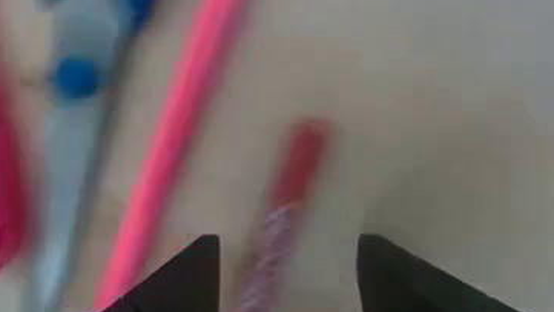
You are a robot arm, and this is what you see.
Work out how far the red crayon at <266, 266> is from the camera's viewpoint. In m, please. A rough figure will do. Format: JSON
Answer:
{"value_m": 0.12}
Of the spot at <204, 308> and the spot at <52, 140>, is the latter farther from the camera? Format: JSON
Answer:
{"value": true}
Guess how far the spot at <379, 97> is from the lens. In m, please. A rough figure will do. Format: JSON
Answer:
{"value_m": 0.11}
